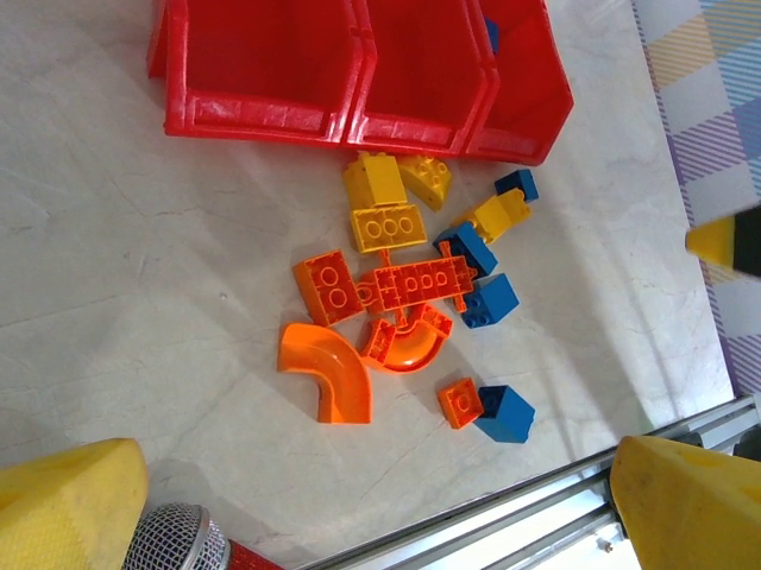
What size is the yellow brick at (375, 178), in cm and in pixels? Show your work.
Actual size ≈ 4.3 cm
Endpoints: (345, 183), (399, 175)
Size in pixels = √((399 − 345)² + (183 − 175)²) = 55 px
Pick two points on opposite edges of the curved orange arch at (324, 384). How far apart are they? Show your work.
Actual size ≈ 6.3 cm
Endpoints: (324, 328), (324, 422)
Size in pixels = 422 − 328 = 94 px
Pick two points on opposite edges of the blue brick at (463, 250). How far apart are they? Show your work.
Actual size ≈ 4.9 cm
Endpoints: (448, 229), (482, 275)
Size in pixels = √((482 − 448)² + (275 − 229)²) = 57 px
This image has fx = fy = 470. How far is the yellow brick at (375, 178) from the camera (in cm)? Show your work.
Depth = focal length × actual size / size in pixels = 470 × 4.3 / 55 = 36.7 cm
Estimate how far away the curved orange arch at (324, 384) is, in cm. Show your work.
Depth = focal length × actual size / size in pixels = 470 × 6.3 / 94 = 31.5 cm
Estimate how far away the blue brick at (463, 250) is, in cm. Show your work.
Depth = focal length × actual size / size in pixels = 470 × 4.9 / 57 = 40.4 cm
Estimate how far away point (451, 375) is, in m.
0.391
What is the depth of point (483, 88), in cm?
37.7
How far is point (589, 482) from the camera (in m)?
0.461
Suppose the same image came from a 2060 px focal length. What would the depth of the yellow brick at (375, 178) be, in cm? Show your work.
Depth = focal length × actual size / size in pixels = 2060 × 4.3 / 55 = 161.1 cm
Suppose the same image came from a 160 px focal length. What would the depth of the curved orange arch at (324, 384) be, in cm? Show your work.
Depth = focal length × actual size / size in pixels = 160 × 6.3 / 94 = 10.7 cm
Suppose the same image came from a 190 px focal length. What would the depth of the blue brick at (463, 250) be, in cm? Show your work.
Depth = focal length × actual size / size in pixels = 190 × 4.9 / 57 = 16.3 cm
